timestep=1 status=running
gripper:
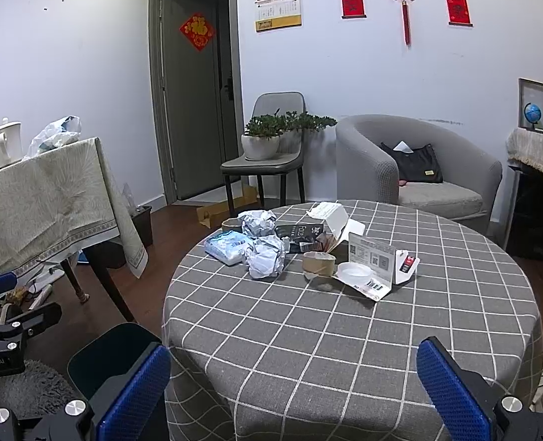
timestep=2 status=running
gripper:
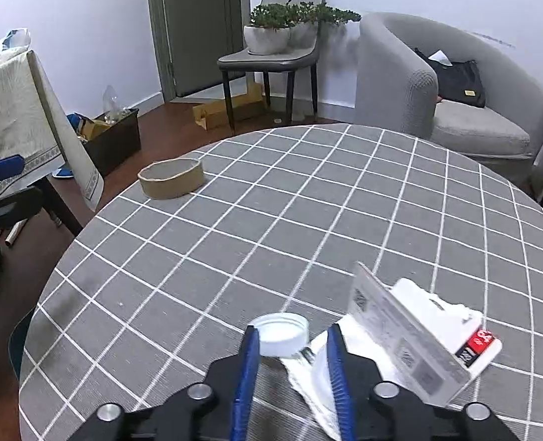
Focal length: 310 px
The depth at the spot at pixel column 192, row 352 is 15 cm.
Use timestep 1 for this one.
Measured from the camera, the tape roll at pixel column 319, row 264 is 33 cm away.
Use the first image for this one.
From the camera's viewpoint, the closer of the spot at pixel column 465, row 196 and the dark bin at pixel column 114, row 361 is the dark bin at pixel column 114, row 361.
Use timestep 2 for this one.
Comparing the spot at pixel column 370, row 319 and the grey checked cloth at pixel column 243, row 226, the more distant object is the grey checked cloth at pixel column 243, row 226.
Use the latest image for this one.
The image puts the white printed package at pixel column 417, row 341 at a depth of 11 cm.
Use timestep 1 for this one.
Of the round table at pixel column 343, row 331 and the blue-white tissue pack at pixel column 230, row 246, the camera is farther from the blue-white tissue pack.
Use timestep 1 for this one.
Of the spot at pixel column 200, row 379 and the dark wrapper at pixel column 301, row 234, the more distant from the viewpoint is the dark wrapper at pixel column 301, row 234.
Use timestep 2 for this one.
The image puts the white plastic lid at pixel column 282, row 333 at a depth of 14 cm.
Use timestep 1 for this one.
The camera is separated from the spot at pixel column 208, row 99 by 276 cm.
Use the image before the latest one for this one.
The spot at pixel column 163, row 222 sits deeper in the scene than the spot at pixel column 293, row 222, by 171 cm.
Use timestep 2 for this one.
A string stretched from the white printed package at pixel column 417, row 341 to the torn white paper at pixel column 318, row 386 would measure 5 cm.
